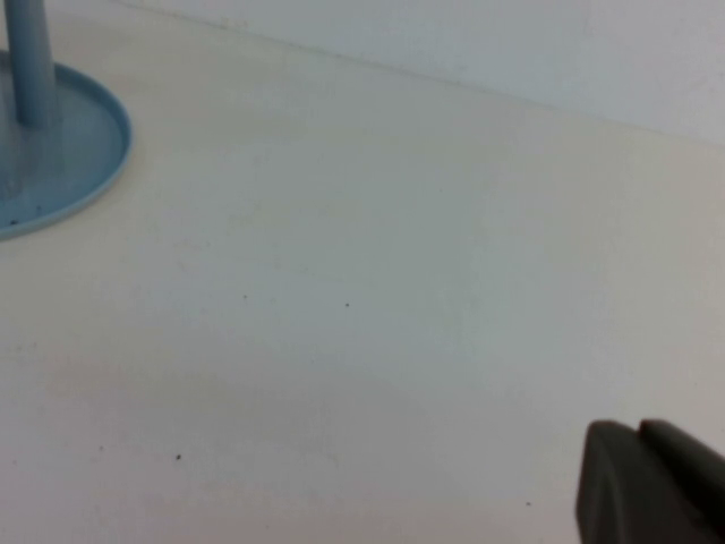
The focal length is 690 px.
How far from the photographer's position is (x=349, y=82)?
0.507 m

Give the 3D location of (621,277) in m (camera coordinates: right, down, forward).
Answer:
(0.151, -0.006, 0.401)

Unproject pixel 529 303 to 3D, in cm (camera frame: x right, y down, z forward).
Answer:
(9.1, 0.9, 36.9)

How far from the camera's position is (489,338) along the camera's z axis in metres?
0.344

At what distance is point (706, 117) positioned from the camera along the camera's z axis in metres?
0.535

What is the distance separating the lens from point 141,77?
1.487ft

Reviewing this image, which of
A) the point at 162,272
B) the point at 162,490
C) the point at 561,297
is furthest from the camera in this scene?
the point at 561,297

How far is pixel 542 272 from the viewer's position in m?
0.390

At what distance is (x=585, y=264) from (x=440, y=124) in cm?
15.4

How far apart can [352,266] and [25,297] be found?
15.5cm

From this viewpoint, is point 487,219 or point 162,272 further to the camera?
point 487,219

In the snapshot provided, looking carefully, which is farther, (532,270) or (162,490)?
(532,270)

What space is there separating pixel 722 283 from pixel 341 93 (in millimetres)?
278

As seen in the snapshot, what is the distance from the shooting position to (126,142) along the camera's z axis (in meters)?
0.392

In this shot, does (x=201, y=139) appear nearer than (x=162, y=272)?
No

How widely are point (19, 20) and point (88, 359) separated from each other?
7.11 inches

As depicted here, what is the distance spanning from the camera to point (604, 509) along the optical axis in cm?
10.5

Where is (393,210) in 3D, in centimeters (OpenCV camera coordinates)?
(2.0, -4.5, 40.4)

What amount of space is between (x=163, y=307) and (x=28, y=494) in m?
0.101

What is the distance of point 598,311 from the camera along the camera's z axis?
376 mm

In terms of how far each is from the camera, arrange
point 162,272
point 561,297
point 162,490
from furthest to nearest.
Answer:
1. point 561,297
2. point 162,272
3. point 162,490

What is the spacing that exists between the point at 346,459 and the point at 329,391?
1.34 inches

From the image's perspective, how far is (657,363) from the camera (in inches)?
13.96
